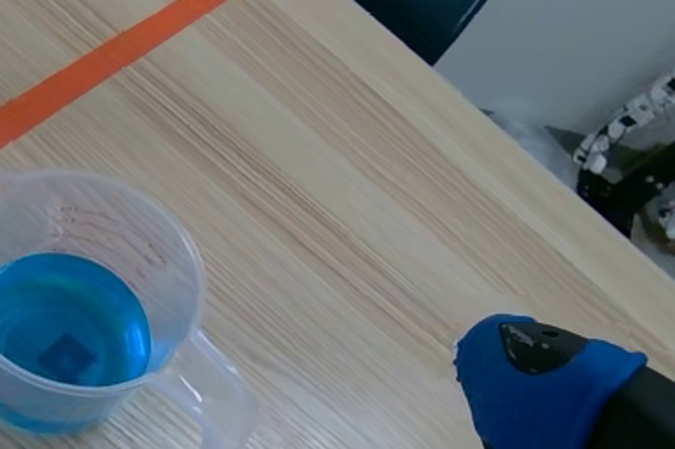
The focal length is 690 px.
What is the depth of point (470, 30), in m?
1.406
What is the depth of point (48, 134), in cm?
37.5
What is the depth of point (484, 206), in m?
0.493
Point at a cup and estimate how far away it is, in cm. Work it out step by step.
Position in the image: (58, 213)
Edge pixels: (54, 432), (152, 201)
Size in pixels = sqrt((152 - 54)**2 + (432 - 201)**2) = 251 px
Actual size ~ 10.2 cm
Depth = focal length * actual size / size in pixels = 690 * 10.2 / 251 = 28.0 cm
